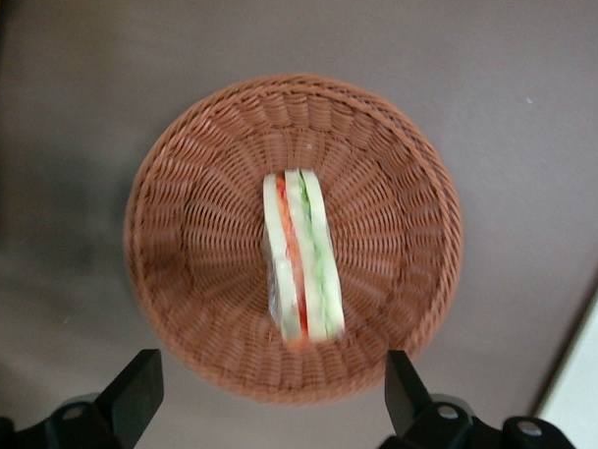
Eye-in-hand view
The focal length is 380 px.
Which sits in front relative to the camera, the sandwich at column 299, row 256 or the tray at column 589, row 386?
the sandwich
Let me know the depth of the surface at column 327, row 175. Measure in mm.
356 mm
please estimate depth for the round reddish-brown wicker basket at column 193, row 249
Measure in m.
0.376 m
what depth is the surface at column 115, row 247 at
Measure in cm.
38.8 cm
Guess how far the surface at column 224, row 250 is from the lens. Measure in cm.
37.4 cm
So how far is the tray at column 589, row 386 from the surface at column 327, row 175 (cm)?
35.6 cm
